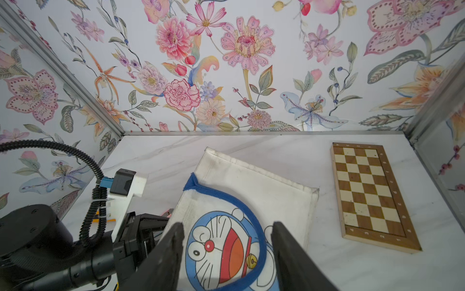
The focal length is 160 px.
The horizontal offset in the image from the tool tip to the pouch is 0.039 m to the right.
The forward offset of the pouch from the gripper's fingertips along the approach axis is 0.155 m.
